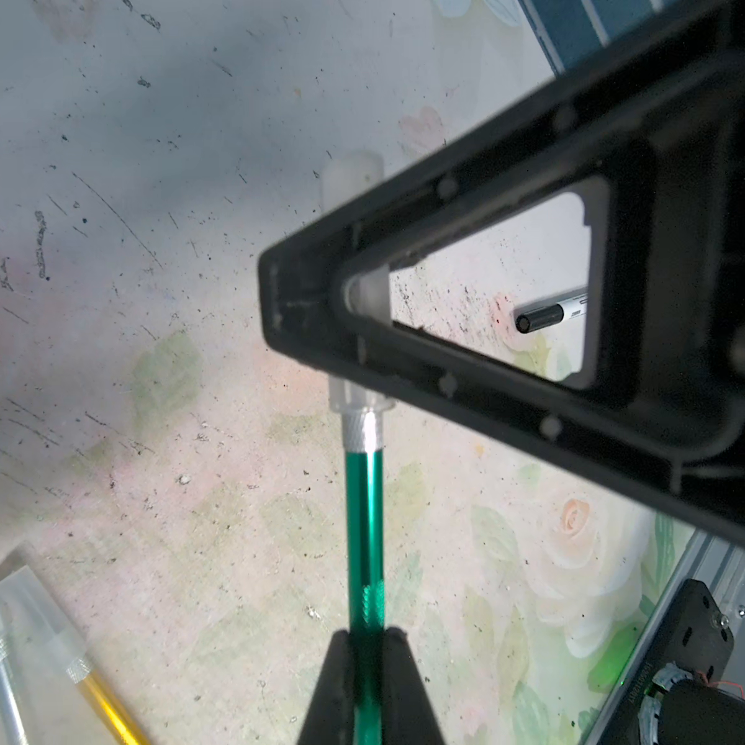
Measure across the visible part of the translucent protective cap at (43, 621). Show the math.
Real size ≈ 4.8 cm
Endpoints: (8, 576), (84, 675)
Size in pixels = √((84 − 8)² + (675 − 576)²) = 125 px
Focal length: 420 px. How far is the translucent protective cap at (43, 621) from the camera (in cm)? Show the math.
Distance = focal length × real size / size in pixels = 420 × 4.8 / 125 = 16.1 cm
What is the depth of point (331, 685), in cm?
7.5
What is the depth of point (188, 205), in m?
0.201
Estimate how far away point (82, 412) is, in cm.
17.5
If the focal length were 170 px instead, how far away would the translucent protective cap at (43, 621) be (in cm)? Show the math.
Distance = focal length × real size / size in pixels = 170 × 4.8 / 125 = 6.5 cm
